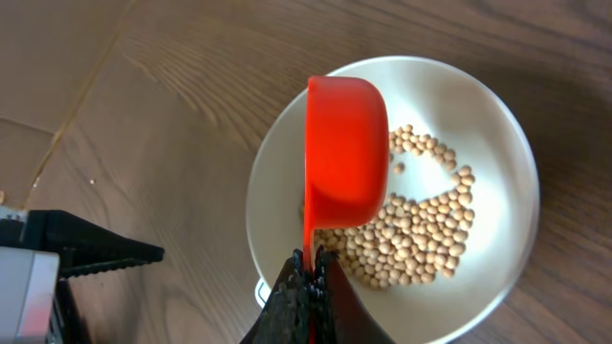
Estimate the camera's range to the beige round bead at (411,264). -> 200 mm
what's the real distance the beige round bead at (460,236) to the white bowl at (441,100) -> 85 mm
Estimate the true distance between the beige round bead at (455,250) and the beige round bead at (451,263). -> 8 mm
